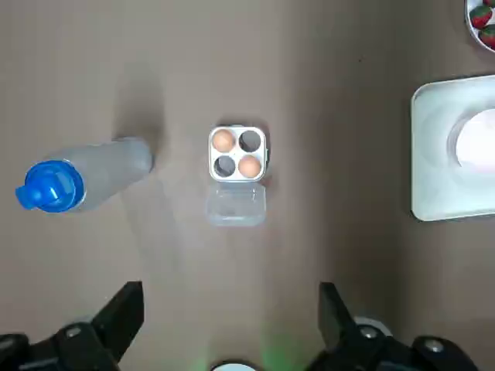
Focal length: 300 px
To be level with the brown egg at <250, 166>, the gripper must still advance 39.6 cm.
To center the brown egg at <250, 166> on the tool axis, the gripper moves 0.4 cm to the right and 4.3 cm up.
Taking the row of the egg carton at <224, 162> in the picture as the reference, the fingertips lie below it.
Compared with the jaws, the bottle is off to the left.
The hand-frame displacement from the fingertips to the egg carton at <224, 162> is 4.4 cm to the left, 4.9 cm up and 41.4 cm forward.
